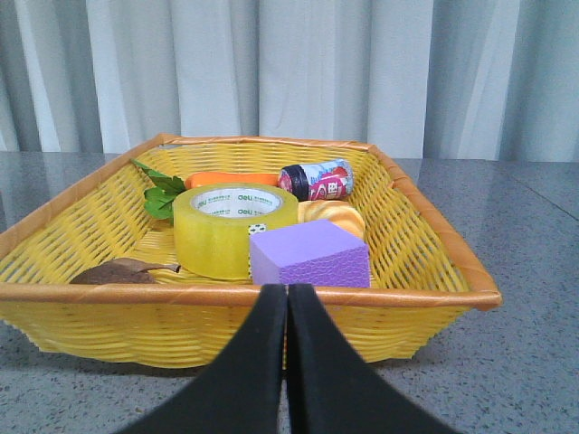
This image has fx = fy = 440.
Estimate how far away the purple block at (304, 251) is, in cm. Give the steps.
Physical size ≈ 7.7 cm
Endpoints: (249, 250), (369, 254)
Apparent size = sqrt((369 - 249)^2 + (254 - 250)^2) = 120 px
Distance from the camera = focal length * physical size / apparent size = 440 * 7.7 / 120 = 28.2 cm
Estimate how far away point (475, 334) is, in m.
0.309
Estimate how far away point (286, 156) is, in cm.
57.0
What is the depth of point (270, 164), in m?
0.569
